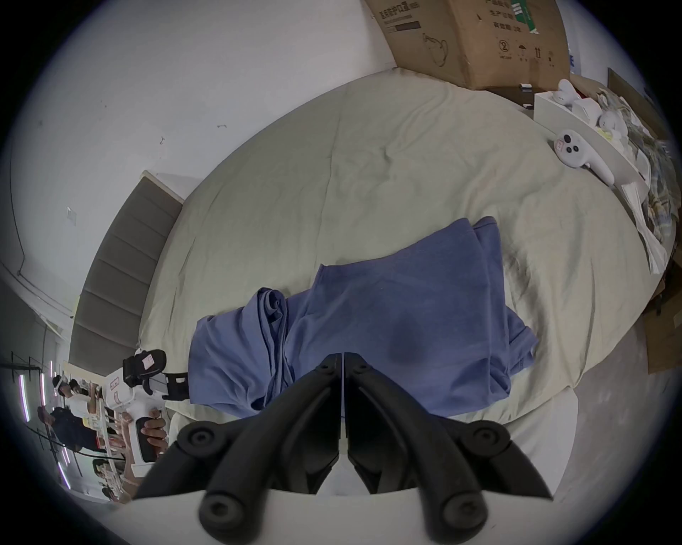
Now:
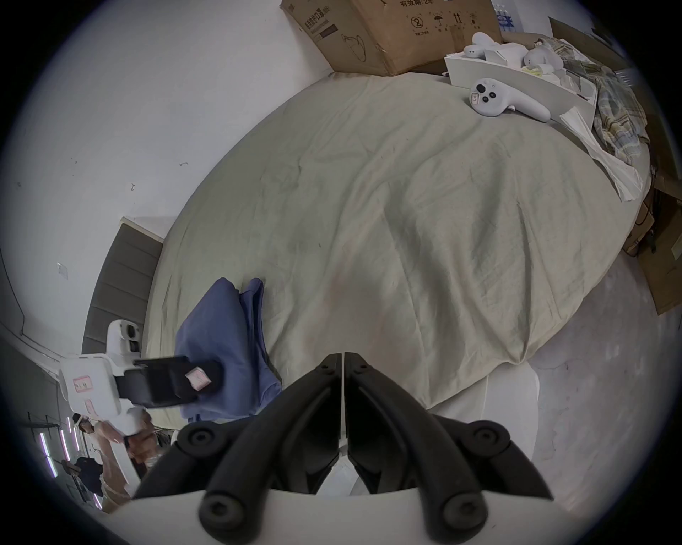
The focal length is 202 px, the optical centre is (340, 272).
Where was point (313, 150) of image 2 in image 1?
[400, 144]
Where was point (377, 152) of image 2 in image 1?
[479, 169]
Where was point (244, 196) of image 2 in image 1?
[306, 172]
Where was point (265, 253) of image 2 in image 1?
[346, 243]
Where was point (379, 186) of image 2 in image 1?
[487, 206]
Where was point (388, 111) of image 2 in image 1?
[480, 128]
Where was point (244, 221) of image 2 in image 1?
[310, 199]
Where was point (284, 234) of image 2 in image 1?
[375, 227]
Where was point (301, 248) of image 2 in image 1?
[401, 249]
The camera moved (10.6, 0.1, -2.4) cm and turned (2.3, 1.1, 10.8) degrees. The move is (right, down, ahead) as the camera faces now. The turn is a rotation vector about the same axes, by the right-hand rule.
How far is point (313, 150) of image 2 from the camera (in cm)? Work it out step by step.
Same point in image 1: (400, 144)
Lens distortion: too large to triangulate
Estimated depth ≈ 32.9 cm
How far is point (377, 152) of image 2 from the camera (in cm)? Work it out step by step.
Same point in image 1: (479, 169)
Lens distortion: too large to triangulate
Estimated depth ≈ 24.3 cm
